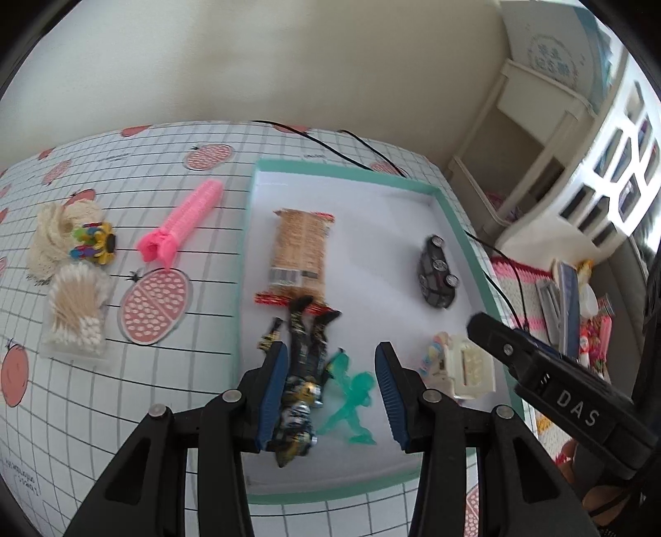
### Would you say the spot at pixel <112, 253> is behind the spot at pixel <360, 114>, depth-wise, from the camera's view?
No

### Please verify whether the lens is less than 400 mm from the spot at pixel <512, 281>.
Yes

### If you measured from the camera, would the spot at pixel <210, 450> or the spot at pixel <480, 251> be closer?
The spot at pixel <210, 450>

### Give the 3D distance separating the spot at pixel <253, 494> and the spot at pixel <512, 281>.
Approximately 385 mm

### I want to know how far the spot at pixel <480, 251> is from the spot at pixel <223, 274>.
Approximately 316 mm

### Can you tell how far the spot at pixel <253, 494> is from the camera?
Approximately 102 mm

